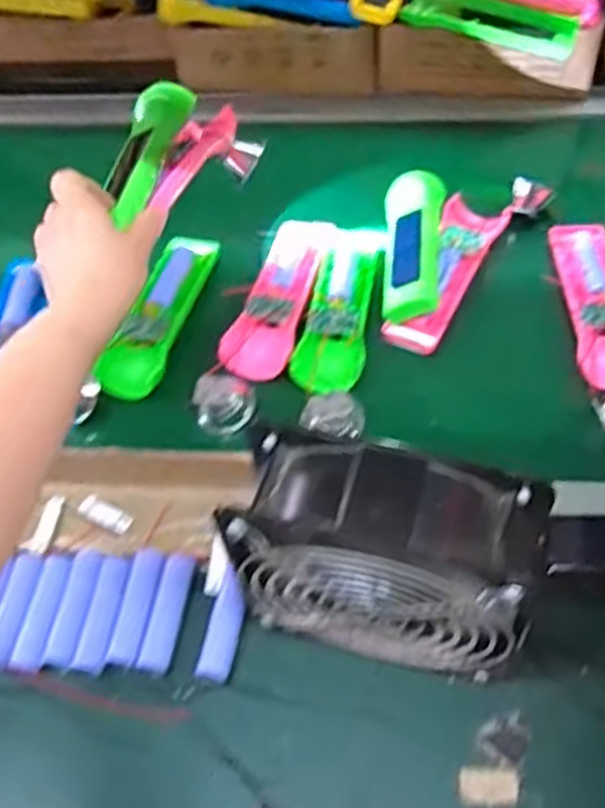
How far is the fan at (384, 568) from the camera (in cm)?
39.5
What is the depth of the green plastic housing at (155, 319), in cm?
60.1
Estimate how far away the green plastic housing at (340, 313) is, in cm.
59.3
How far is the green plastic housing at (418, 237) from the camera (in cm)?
61.3
